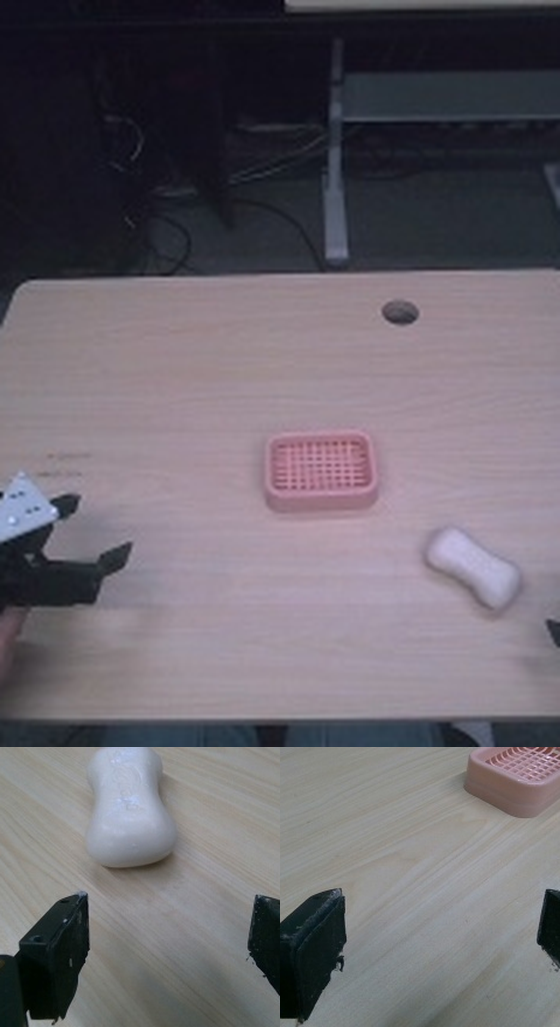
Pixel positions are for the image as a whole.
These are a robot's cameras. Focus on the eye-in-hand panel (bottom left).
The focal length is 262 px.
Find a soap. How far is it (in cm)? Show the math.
Pixel: (130, 811)
Endpoints: (94, 807), (165, 807)
Size in the image = 165 − 94 = 71 px
True size ≈ 4.0 cm
Depth = focal length × true size / size in the image = 262 × 4.0 / 71 = 14.8 cm
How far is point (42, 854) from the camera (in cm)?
16.8
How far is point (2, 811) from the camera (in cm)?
18.9
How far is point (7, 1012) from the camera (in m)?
0.049
